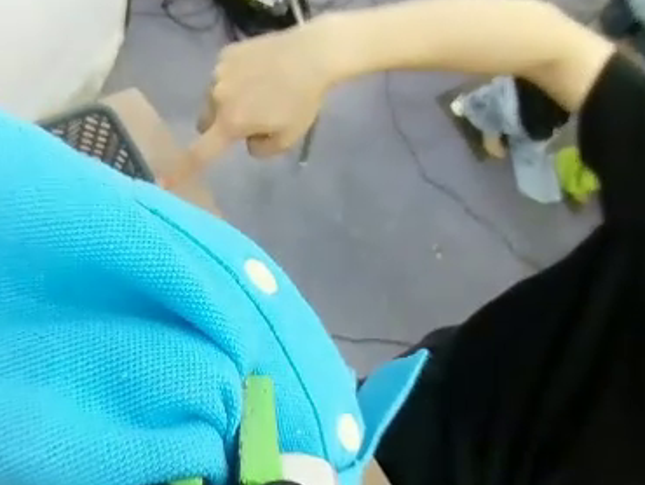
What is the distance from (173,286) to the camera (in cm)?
12.0

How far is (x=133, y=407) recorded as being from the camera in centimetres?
11.4

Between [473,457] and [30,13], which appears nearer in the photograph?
[473,457]

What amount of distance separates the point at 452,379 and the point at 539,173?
1545mm

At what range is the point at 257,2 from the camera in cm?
201.4

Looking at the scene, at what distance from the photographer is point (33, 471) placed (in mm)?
104

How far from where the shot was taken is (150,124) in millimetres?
741

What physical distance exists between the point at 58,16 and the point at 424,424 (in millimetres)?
1051

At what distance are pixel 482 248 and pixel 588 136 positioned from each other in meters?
1.590

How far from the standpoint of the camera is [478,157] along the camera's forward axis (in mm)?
2265

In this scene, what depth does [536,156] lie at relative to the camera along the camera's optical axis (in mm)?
2148

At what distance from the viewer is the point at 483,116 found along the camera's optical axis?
2195mm

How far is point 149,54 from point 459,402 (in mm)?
1512

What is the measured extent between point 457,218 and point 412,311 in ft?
1.337

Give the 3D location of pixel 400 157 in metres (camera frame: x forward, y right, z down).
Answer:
(2.103, 0.262, -0.283)

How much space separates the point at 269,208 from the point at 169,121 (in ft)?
1.274

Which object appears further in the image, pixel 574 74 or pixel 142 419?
pixel 574 74

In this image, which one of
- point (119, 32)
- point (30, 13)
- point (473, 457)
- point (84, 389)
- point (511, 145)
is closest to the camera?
point (84, 389)

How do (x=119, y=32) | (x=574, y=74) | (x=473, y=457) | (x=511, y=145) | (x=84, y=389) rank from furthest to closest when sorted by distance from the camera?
(x=511, y=145) → (x=119, y=32) → (x=473, y=457) → (x=574, y=74) → (x=84, y=389)

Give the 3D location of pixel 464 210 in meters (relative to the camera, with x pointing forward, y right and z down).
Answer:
(2.128, 0.485, -0.112)

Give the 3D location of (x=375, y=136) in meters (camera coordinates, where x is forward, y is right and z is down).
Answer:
(2.095, 0.180, -0.351)

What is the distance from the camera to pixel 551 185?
87.05 inches

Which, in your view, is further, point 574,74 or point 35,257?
point 574,74
